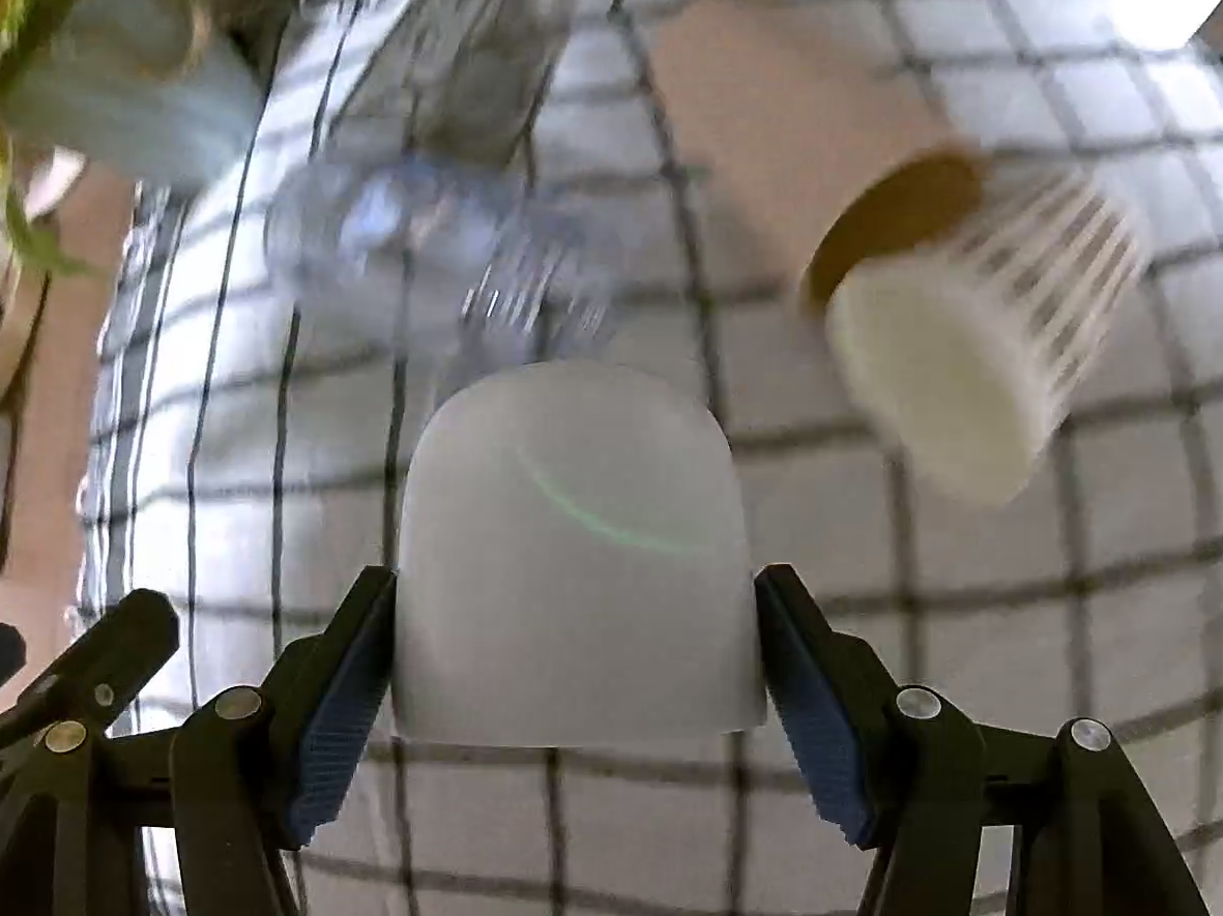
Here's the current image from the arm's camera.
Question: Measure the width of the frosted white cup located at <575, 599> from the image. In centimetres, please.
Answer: Side to side, the width of the frosted white cup located at <575, 599> is about 5.9 centimeters.

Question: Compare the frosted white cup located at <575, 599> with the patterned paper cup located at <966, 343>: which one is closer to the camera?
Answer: Out of the frosted white cup located at <575, 599> and the patterned paper cup located at <966, 343>, closest to the camera is the frosted white cup.

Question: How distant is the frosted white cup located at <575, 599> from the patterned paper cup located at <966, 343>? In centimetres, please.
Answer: The actual distance between the patterned paper cup located at <966, 343> and the frosted white cup located at <575, 599> is close to 10.6 centimeters.

